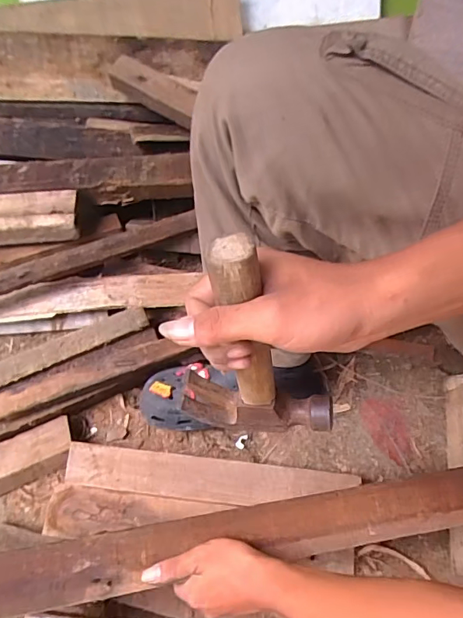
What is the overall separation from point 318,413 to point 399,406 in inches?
14.42

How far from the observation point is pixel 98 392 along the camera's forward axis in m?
0.66

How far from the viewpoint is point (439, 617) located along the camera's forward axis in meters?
0.28

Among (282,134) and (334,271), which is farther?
(282,134)

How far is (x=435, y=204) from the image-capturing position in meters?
0.32

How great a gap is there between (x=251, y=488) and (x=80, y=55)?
714 mm

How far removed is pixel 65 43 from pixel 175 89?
0.20 metres

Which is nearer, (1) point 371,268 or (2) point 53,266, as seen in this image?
(1) point 371,268

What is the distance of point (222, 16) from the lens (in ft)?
2.48

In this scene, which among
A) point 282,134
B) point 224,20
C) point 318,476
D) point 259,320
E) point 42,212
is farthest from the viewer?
point 224,20

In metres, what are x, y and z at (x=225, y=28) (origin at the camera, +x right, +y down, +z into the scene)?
(-0.009, -0.469, 0.774)

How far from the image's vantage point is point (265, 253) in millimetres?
275

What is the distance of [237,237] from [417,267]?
0.345 ft

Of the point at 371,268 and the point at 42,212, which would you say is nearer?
the point at 371,268

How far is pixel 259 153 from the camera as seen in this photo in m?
0.32

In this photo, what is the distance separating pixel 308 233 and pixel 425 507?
14.13 inches

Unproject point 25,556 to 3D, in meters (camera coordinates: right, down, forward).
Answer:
(-0.210, 0.252, 0.472)

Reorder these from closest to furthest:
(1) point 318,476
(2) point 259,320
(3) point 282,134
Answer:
(2) point 259,320 → (3) point 282,134 → (1) point 318,476

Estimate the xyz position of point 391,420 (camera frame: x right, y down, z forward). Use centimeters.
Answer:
(23.7, 16.6, 68.5)

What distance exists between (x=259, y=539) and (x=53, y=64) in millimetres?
764

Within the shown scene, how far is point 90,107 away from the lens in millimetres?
782

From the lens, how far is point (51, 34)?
73.6cm

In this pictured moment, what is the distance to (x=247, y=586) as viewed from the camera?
0.42m
